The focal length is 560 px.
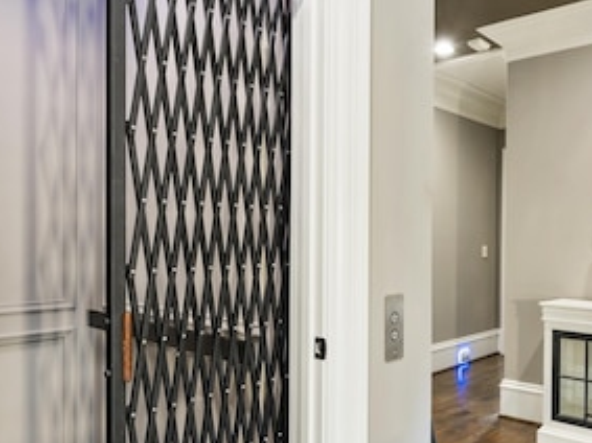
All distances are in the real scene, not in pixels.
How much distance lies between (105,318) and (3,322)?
56.1 inches

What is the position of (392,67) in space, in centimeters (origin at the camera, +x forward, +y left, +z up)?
(160, -29, 44)

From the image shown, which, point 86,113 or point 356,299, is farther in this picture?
point 86,113

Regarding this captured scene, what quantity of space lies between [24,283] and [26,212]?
31 cm

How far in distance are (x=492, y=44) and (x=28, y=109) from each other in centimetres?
287

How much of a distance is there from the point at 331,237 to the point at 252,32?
0.63 m

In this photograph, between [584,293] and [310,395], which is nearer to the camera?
[310,395]

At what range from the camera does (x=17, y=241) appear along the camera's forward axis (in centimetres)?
270

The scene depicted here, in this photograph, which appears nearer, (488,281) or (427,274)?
(427,274)

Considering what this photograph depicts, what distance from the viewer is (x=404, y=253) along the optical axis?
5.38 ft

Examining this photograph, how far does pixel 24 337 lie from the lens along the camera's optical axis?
269cm

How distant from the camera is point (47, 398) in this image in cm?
275

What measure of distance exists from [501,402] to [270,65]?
3007mm

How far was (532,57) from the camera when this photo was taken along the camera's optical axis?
3.52 metres

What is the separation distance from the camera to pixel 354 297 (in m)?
1.45

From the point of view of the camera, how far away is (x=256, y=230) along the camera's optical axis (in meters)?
1.65

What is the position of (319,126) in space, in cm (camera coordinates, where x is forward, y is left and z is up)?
(146, -7, 24)

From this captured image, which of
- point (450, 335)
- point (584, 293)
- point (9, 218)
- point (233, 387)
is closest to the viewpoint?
point (233, 387)

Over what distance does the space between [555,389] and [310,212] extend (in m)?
2.36

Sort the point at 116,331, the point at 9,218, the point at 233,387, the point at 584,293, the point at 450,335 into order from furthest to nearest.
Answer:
the point at 450,335 → the point at 584,293 → the point at 9,218 → the point at 233,387 → the point at 116,331

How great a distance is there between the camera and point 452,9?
10.9 ft

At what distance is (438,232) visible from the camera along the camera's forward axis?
482 centimetres

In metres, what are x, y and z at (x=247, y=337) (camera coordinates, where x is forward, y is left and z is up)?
(1.56, 0.11, -0.32)
